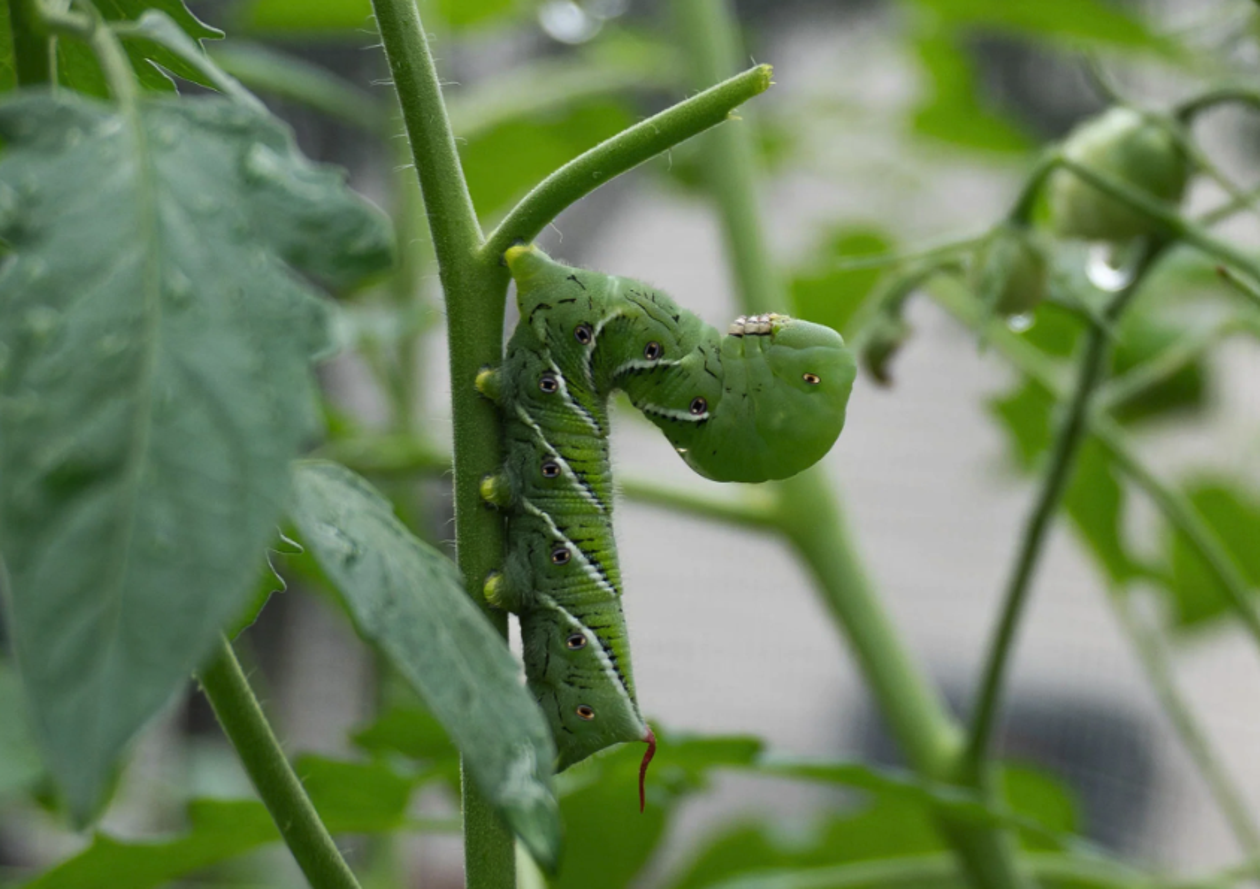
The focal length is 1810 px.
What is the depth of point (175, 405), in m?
0.132
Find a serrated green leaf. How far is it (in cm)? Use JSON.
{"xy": [435, 644], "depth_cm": 14.2}
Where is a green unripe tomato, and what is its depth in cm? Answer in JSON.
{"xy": [1123, 162], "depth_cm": 23.5}
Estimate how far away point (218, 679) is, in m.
0.158
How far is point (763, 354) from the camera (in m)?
0.211
